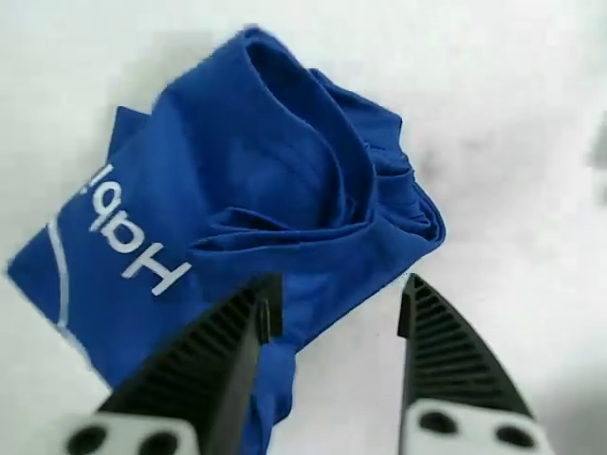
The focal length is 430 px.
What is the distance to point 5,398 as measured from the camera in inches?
9.40

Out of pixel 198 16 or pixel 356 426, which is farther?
pixel 356 426

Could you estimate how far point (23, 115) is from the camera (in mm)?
194

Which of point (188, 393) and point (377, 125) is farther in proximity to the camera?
point (377, 125)

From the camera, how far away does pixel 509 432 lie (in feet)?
0.248

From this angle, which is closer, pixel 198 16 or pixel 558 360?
pixel 198 16

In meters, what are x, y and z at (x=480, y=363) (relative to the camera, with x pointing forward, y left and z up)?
(0.092, -0.038, -0.029)

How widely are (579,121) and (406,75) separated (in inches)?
3.15

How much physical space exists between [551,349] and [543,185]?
87 mm

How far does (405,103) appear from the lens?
7.57 inches

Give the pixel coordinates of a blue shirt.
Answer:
(257, 181)

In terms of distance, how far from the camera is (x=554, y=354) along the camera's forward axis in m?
0.222

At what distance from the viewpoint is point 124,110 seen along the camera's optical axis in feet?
0.642

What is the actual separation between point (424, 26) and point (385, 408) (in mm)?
191

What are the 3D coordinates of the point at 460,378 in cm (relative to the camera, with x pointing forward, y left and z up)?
(8.8, -3.2, -3.1)

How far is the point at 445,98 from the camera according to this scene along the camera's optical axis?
0.191 metres

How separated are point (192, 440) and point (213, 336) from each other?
0.033m

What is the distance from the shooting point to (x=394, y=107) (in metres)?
0.193
